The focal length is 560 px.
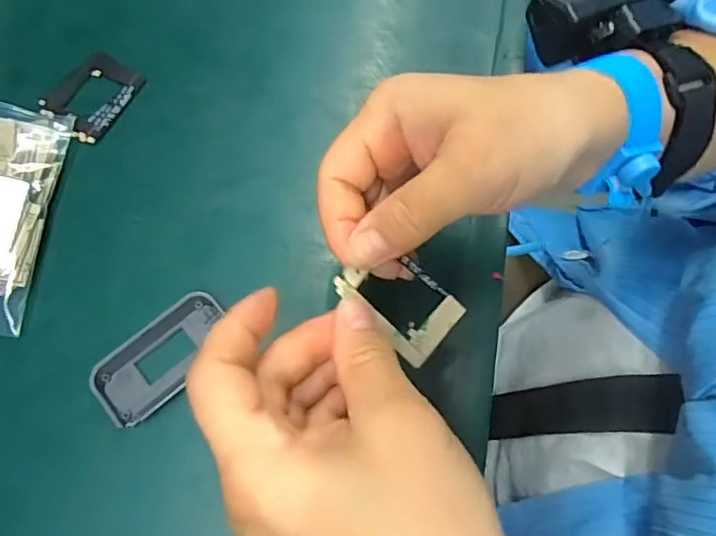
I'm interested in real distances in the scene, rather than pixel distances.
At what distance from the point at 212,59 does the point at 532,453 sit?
328mm

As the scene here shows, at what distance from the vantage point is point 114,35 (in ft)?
1.203

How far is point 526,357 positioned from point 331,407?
21.4 cm

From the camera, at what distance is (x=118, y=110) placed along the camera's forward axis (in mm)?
346

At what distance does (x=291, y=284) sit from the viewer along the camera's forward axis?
31.1 centimetres

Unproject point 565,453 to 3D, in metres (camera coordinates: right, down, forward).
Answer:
(0.124, 0.111, 0.334)

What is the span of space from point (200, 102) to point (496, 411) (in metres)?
0.289

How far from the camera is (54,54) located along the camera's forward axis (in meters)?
0.358

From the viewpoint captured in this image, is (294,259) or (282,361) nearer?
(282,361)

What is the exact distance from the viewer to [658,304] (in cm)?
33.5

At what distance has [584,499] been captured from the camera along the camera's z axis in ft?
1.059

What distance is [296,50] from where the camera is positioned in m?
0.365

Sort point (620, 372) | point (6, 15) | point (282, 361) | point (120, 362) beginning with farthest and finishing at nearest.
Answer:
point (6, 15) → point (620, 372) → point (120, 362) → point (282, 361)

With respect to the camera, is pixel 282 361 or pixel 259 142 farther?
pixel 259 142

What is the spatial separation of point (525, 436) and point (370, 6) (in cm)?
30.6

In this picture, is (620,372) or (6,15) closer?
(620,372)

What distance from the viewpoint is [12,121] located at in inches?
12.55

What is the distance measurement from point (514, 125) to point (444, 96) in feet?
0.094

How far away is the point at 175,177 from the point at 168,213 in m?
0.024

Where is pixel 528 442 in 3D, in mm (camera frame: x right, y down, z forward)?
(111, 114, 366)

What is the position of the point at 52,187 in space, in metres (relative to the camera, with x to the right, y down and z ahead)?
(-0.175, -0.046, 0.317)

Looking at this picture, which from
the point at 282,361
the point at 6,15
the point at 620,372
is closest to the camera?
the point at 282,361

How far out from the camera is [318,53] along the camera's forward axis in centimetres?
36.5
